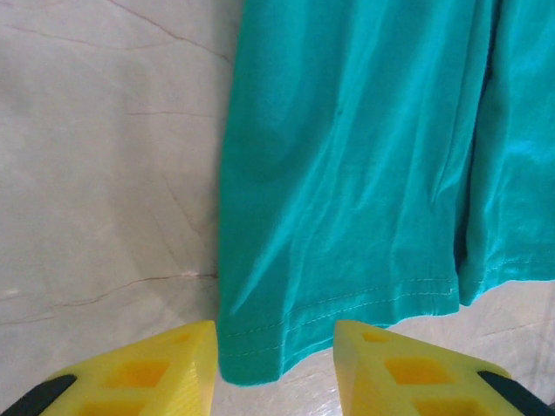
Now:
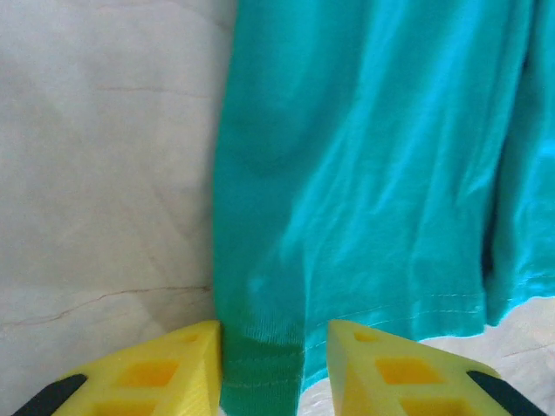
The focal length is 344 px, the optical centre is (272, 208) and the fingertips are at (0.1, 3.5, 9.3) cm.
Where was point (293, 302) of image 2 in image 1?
[286, 287]
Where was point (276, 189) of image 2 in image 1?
[271, 192]
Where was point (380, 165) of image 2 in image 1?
[361, 168]
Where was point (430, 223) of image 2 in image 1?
[408, 217]
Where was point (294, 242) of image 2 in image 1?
[287, 236]
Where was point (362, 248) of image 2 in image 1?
[348, 240]
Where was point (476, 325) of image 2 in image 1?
[451, 305]
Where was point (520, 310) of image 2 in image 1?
[495, 291]
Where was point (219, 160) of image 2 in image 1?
[224, 169]
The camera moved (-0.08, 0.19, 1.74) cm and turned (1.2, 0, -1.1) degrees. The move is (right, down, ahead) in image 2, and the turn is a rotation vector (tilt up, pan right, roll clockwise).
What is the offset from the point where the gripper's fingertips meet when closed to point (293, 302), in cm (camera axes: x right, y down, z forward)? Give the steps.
Match in image 1: (286, 287)
Lens distortion: small
Corrected for the turn = (286, 287) rotated by (-1.2, 0, 1.1) degrees = (284, 295)
Parallax in x = 284 - 293 = -9 px, too small to triangulate
Depth by eye ≈ 9.1 cm
Right of the camera = (x - centre x) * depth / focal length = (293 - 272) * 9.1 / 344 = 0.6 cm
Down from the camera = (y - centre y) * depth / focal length = (302 - 208) * 9.1 / 344 = 2.5 cm
Offset = (right, down, depth) - fingertips = (0.6, 2.5, 9.1) - (0.1, 3.5, 9.3) = (0.5, -1.0, -0.2) cm
Between the fingers? yes
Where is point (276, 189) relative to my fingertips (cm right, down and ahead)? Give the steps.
Match in image 1: (271, 192)
Lens distortion: small
Corrected for the turn = (271, 192) rotated by (-1.2, 0, 1.1) degrees = (271, 199)
Parallax in y = 199 - 189 = 10 px
Pixels from centre = 199 - 208 = -9 px
Depth = (focal length * move down - pixels from centre * move ahead) / parallax = (344 * 0.19 - (-9) * 1.74) / 10 = (65.36 - (-15.66)) / 10 = 81.02 / 10 = 8.1 cm
Right of the camera = (x - centre x) * depth / focal length = (276 - 272) * 8.1 / 344 = 0.1 cm
Down from the camera = (y - centre y) * depth / focal length = (189 - 208) * 8.1 / 344 = -0.4 cm
Offset = (right, down, depth) - fingertips = (0.1, -0.4, 8.1) - (0.1, 3.5, 9.3) = (0.0, -3.9, -1.2) cm
Between the fingers? no
